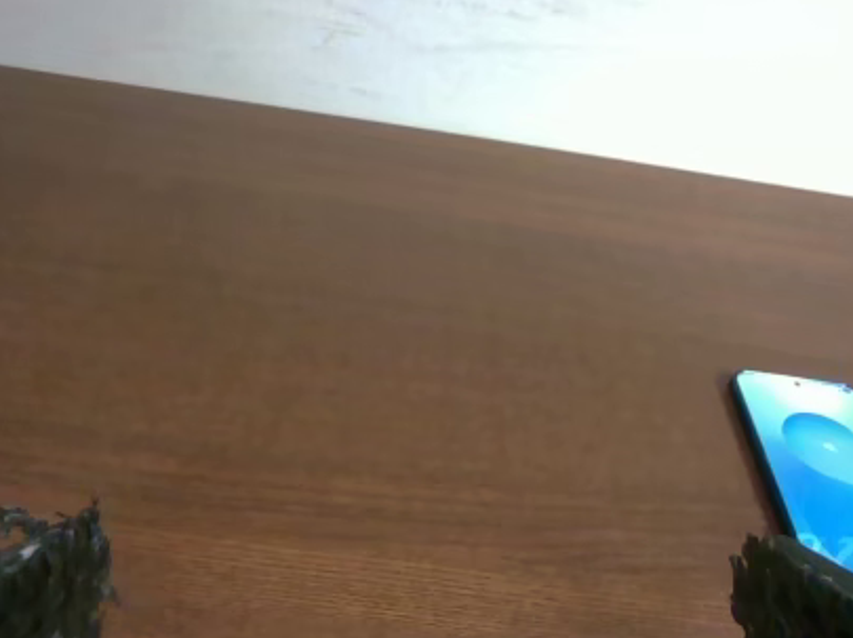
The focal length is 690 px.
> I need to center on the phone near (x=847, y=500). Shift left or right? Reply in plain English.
From the hand's current position, the phone near (x=847, y=500) is to the right.
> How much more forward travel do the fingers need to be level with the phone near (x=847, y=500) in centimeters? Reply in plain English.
Looking down the gripper's axis, the fingertips are behind the phone near (x=847, y=500) by 18.2 cm.
